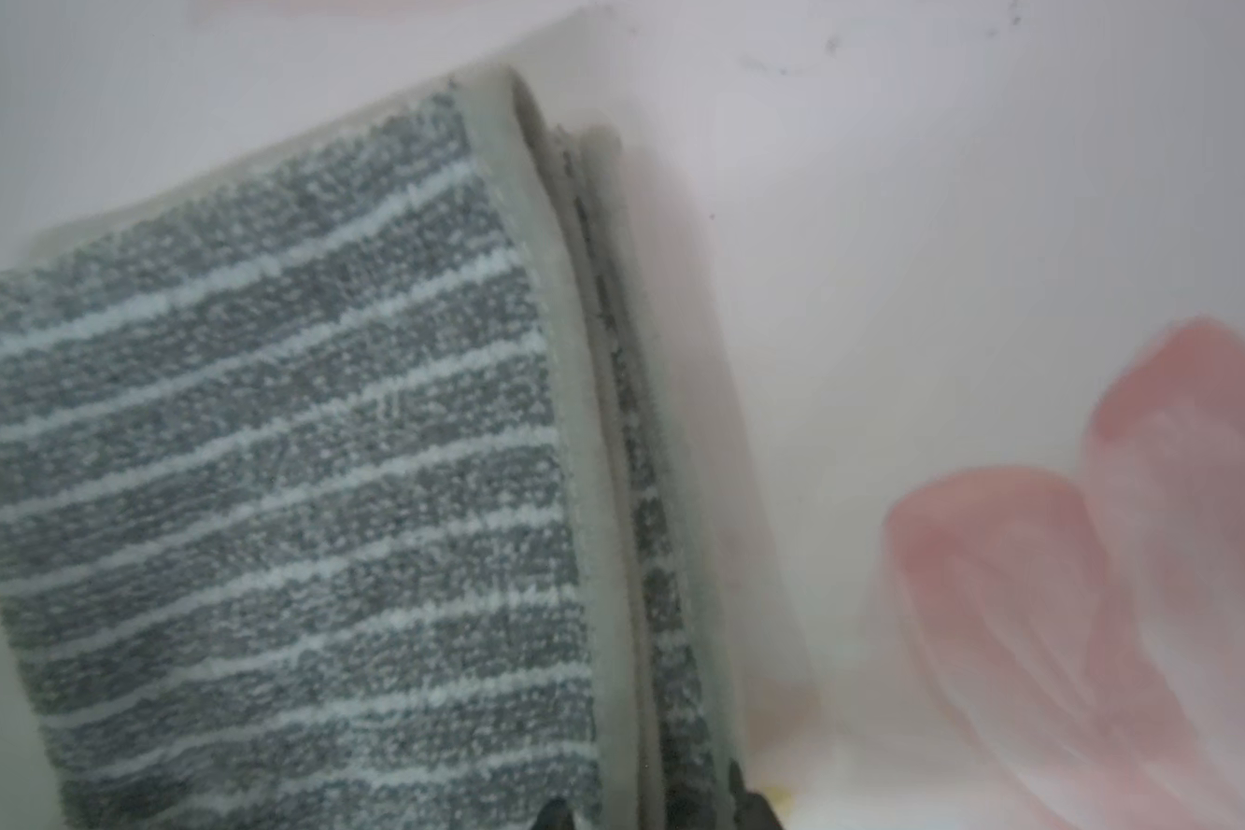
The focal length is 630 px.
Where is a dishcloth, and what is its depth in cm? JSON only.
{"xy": [335, 509], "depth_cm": 11.3}
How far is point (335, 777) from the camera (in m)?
0.12
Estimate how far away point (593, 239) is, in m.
0.11
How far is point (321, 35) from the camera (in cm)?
12.0
